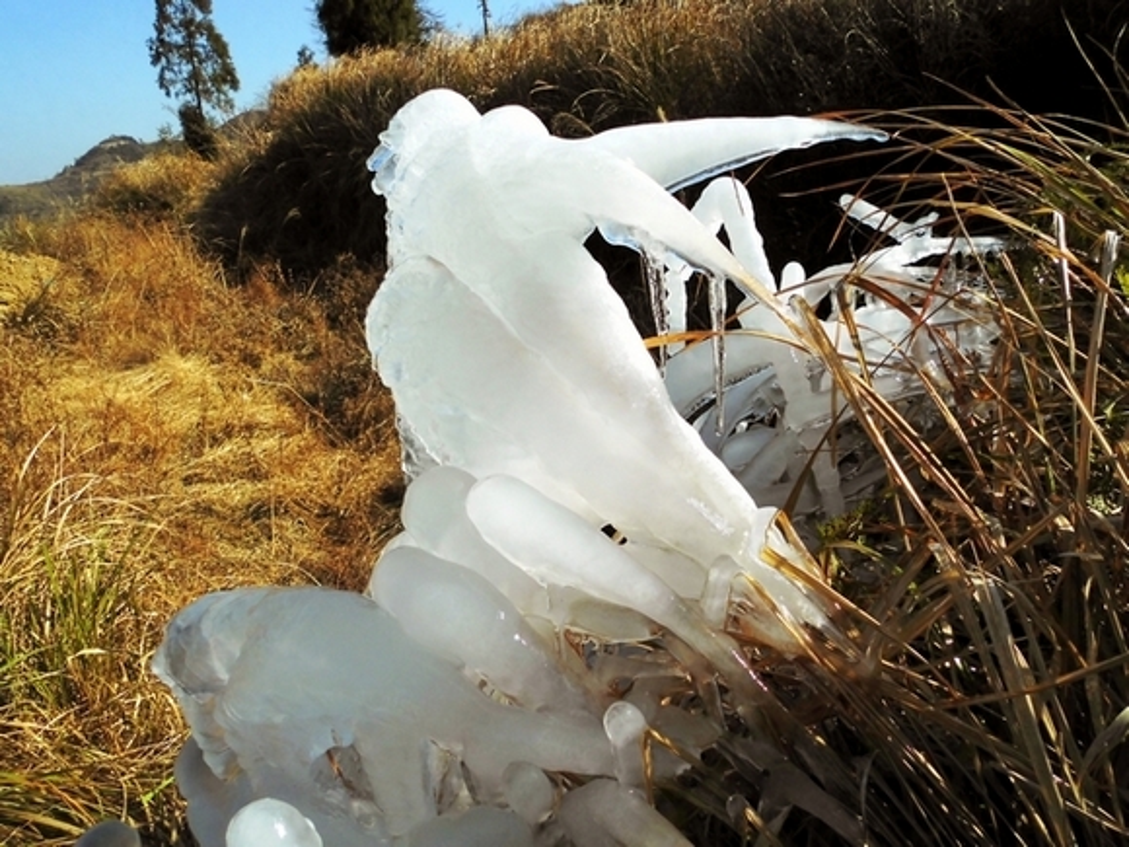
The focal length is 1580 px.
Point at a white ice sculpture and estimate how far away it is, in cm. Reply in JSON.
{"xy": [781, 368], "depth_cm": 127.5}
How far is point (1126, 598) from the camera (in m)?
1.008
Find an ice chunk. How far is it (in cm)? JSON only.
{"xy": [557, 310], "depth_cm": 99.4}
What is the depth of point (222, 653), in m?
1.008
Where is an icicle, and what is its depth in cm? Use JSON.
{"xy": [719, 345], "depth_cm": 119.6}
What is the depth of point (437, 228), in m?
1.004
